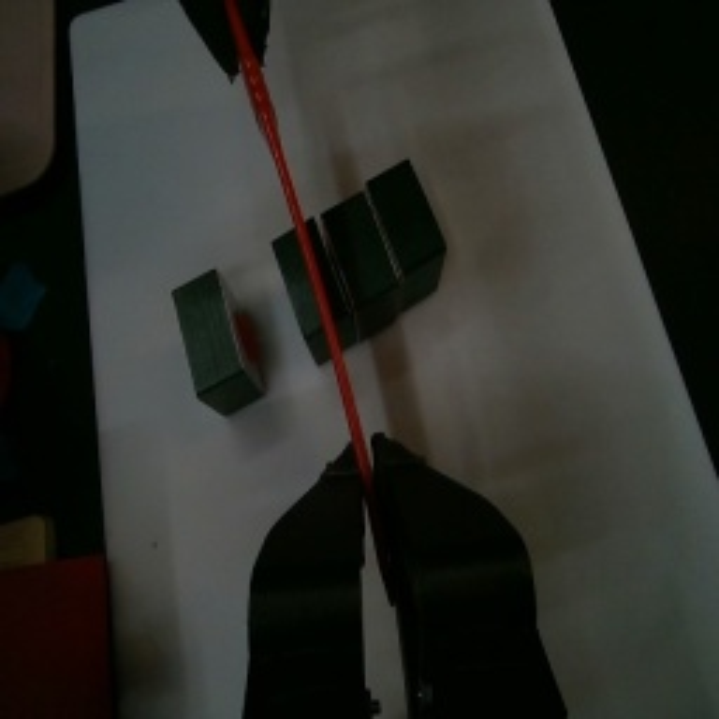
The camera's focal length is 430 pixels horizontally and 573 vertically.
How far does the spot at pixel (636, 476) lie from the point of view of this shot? 18.1 centimetres
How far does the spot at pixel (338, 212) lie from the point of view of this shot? 17.5 centimetres
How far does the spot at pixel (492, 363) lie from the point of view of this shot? 19.5 centimetres
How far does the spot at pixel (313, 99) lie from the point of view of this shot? 23.0 centimetres
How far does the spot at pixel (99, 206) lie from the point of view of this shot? 22.6 centimetres
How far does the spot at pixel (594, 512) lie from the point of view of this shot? 18.0 centimetres
